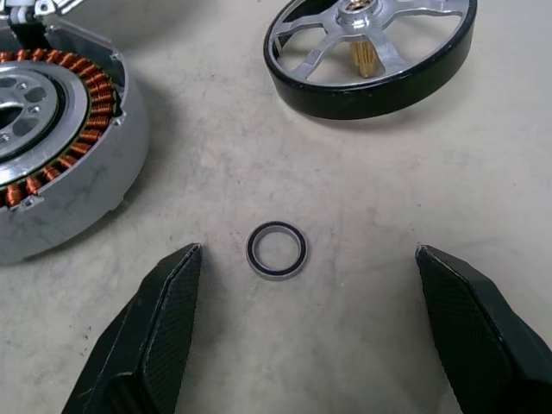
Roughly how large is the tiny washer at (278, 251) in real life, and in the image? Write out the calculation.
Actual size ≈ 1.9 cm
Edges: (247, 251), (306, 251)
Size in the image = 306 − 247 = 59 px
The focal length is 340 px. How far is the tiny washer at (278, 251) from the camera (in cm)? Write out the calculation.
Depth = focal length × actual size / size in the image = 340 × 1.9 / 59 = 10.9 cm
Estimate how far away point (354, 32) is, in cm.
12.8
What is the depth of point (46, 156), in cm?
10.4
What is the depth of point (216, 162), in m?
0.130
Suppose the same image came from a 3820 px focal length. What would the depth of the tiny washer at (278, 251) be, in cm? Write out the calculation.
Depth = focal length × actual size / size in the image = 3820 × 1.9 / 59 = 123.0 cm
